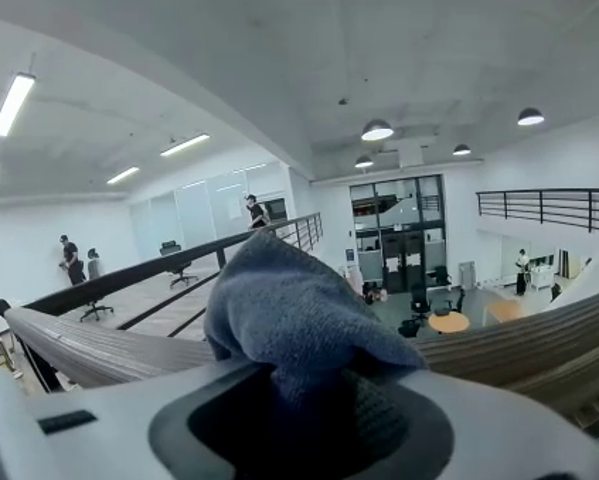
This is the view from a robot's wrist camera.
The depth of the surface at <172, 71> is 1.10 m.
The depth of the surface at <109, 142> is 4.15 m.
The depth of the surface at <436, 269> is 7.85 m.
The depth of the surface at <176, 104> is 3.75 m.
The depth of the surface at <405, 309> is 7.04 m.
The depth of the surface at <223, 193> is 5.48 m.
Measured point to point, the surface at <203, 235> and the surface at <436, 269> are 8.69 m apart.
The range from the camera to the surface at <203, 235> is 5.71 m.
